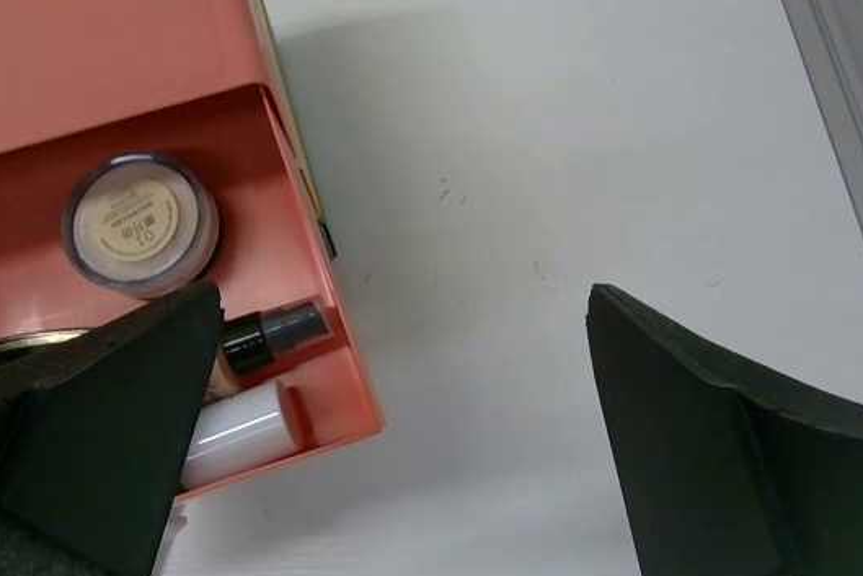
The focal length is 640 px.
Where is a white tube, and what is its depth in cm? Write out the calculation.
Pixel: (242, 428)
Opposite edges: (221, 400), (247, 471)
Size in pixels = √((247 - 221)² + (471 - 400)²) = 76 px
Physical size ≈ 2.9 cm
Distance = focal length · physical size / size in pixels = 640 · 2.9 / 76 = 24.4 cm
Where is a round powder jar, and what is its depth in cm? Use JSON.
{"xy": [141, 222], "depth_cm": 27.4}
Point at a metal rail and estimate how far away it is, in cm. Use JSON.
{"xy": [854, 110], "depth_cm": 50.0}
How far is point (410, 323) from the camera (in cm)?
43.1
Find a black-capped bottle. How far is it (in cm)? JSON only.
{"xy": [271, 328], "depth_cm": 26.2}
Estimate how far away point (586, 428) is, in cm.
40.4
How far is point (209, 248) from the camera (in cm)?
28.2
